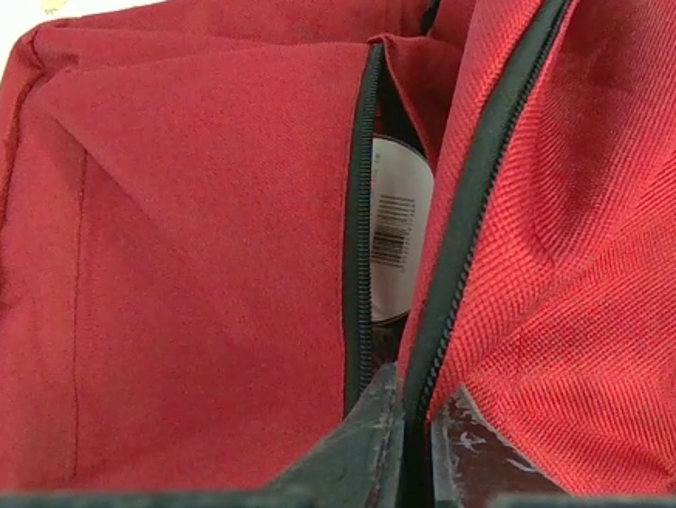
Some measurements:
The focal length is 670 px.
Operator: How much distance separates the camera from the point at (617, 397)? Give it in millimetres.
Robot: Along the camera's viewing axis, the point at (617, 397) is 146 mm out.
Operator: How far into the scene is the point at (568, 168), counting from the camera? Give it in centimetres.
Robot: The camera is separated from the point at (568, 168) by 13.3 cm.
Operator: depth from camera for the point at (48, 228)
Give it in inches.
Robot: The point at (48, 228) is at a depth of 13.3 in.
